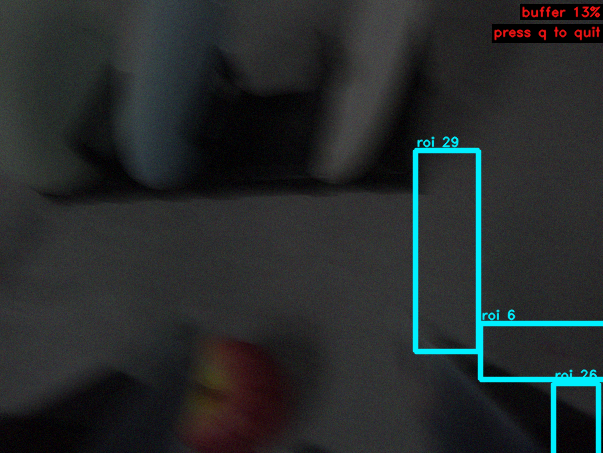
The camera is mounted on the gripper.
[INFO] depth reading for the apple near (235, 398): 10.6 inches
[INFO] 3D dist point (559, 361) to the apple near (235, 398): 7.4 inches
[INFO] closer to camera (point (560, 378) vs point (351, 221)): point (560, 378)
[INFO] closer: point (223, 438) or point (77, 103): point (223, 438)
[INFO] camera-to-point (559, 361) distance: 11.0 inches
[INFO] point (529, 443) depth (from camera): 2.6 inches
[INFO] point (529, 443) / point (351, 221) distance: 12.5 inches
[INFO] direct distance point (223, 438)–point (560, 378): 7.7 inches
